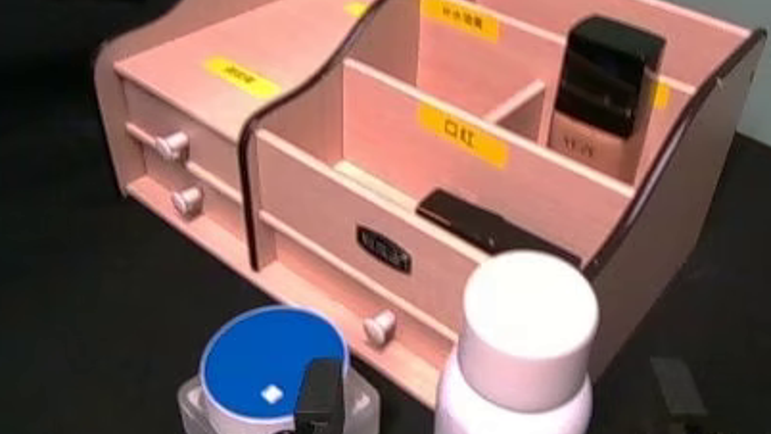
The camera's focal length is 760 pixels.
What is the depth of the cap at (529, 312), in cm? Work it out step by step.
Actual span ≈ 4.0 cm
Edge pixels: (518, 410), (537, 252)
Span in pixels = √((537 - 518)² + (410 - 252)²) = 159 px
Depth = focal length × actual span / span in pixels = 760 × 4.0 / 159 = 19.1 cm
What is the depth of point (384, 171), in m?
0.38
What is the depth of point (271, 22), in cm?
44.6
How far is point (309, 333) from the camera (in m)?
0.29
